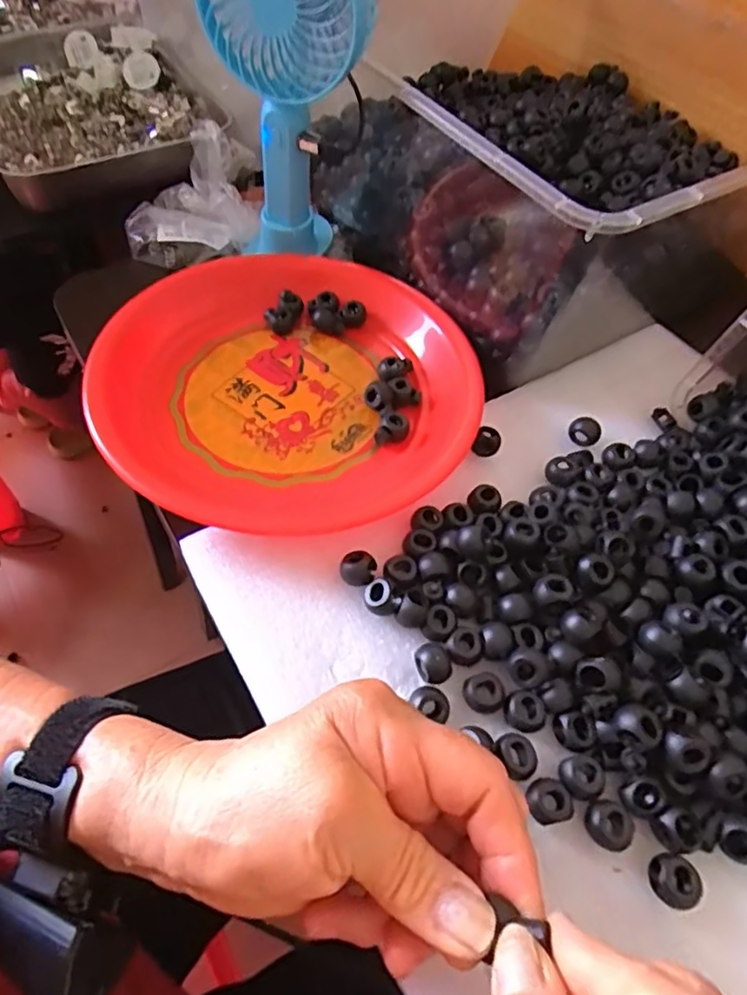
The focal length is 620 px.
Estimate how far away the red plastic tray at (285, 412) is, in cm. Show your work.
Edge pixels: (82, 394), (485, 394)
True span ≈ 24.9 cm
Span in the image = 485 - 82 = 403 px
Depth = focal length × true span / span in the image = 620 × 24.9 / 403 = 38.3 cm
